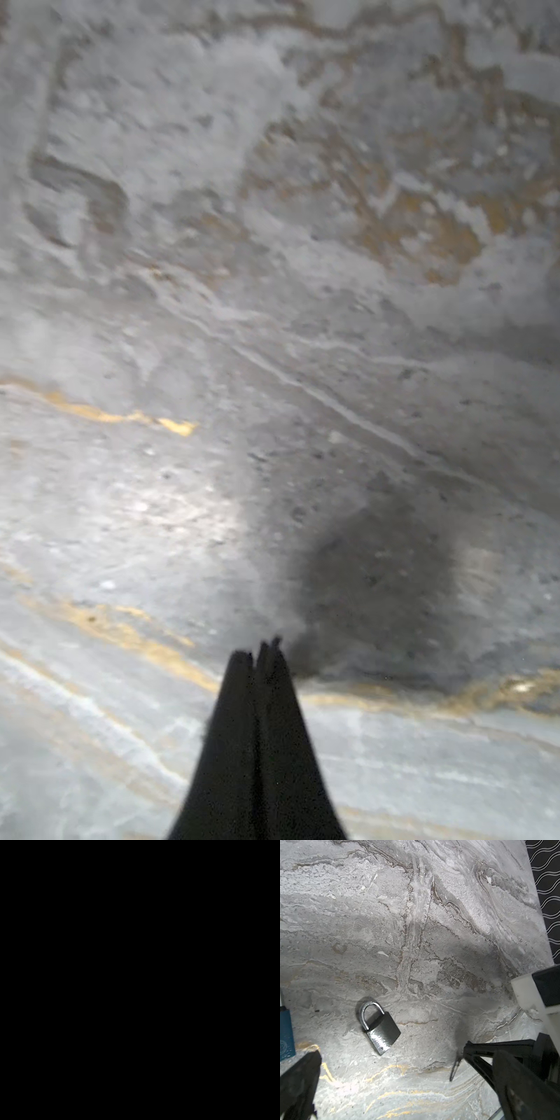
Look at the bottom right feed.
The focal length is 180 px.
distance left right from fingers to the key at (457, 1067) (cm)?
7.3 right
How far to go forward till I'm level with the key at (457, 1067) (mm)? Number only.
102
